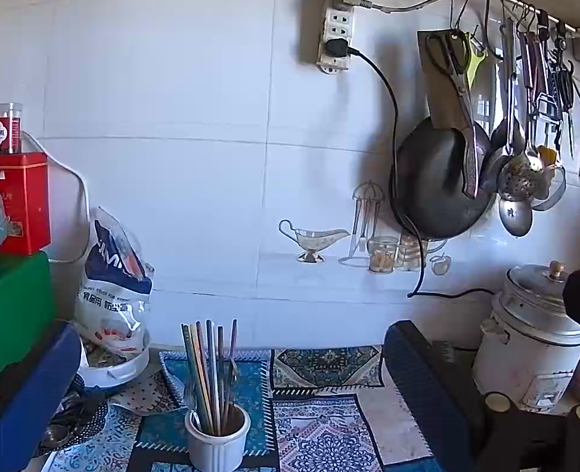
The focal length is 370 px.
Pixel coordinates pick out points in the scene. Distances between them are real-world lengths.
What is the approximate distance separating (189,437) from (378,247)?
0.47 metres

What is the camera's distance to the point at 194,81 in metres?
0.58

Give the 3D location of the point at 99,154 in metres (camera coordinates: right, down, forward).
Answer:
(-0.346, -0.148, 0.593)

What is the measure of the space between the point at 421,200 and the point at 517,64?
0.34m

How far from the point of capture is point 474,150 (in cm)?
55.1

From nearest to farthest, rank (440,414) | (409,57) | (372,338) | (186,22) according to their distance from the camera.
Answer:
(440,414) → (186,22) → (409,57) → (372,338)

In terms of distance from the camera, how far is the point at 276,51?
0.58m

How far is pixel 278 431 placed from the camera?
0.57 m

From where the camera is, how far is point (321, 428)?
585mm

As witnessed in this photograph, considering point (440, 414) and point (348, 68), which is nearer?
point (440, 414)

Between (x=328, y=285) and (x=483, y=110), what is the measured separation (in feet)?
1.56

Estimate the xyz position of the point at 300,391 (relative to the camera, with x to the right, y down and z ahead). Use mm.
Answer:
(29, 308, 687)

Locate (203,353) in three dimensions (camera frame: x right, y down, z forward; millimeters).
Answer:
(-125, 176, 516)

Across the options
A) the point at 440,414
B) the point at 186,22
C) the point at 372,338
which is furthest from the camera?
the point at 372,338

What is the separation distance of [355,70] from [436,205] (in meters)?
0.28

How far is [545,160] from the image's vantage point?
1.968 feet

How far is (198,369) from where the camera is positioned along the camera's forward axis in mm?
504

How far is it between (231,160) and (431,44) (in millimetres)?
413

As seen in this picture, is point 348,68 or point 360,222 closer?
point 348,68

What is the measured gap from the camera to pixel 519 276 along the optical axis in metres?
0.64

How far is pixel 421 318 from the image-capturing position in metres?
0.75

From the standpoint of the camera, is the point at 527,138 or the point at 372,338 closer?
the point at 527,138

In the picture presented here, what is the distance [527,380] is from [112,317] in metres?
0.77
